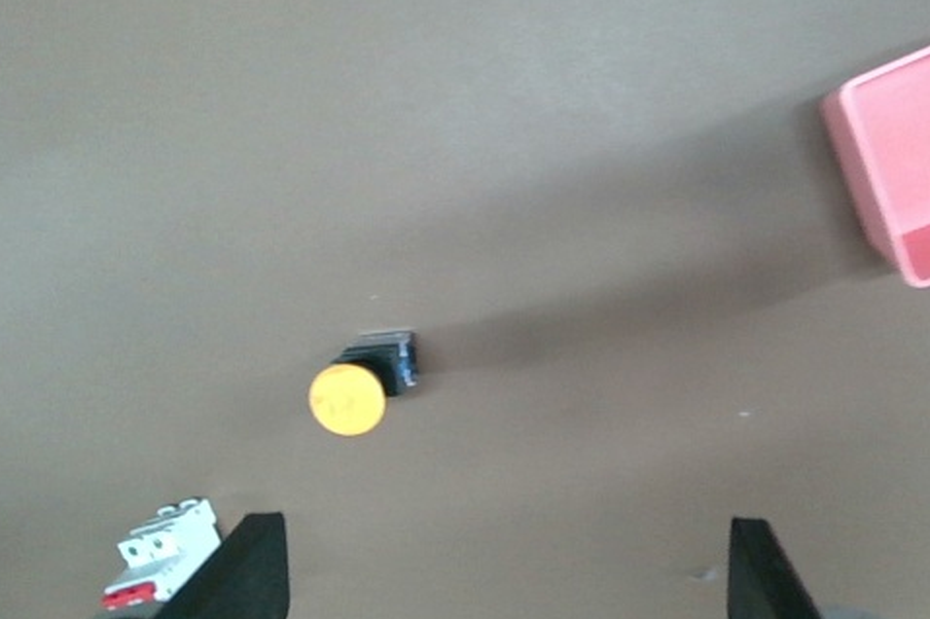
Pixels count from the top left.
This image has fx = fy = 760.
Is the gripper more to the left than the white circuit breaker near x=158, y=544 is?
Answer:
No
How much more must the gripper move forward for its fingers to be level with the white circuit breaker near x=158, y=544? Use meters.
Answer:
0.277 meters
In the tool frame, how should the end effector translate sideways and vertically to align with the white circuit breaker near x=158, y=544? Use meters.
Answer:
Left: 0.233 meters / down: 0.143 meters
